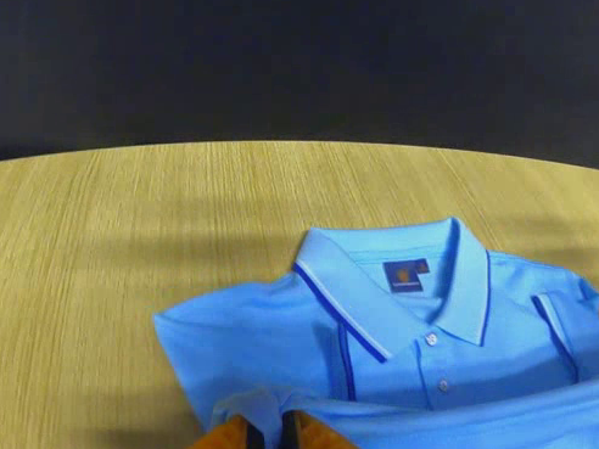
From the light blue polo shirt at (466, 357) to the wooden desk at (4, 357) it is 33.5cm.
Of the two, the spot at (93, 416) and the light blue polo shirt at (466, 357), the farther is the light blue polo shirt at (466, 357).
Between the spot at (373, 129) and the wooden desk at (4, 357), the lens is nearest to the wooden desk at (4, 357).
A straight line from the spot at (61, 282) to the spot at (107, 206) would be 9.5cm long.
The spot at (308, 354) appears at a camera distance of 24.5cm.
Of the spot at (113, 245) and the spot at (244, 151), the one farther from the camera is the spot at (244, 151).
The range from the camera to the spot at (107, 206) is 31.6cm.
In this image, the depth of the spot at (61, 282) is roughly 25.1cm.
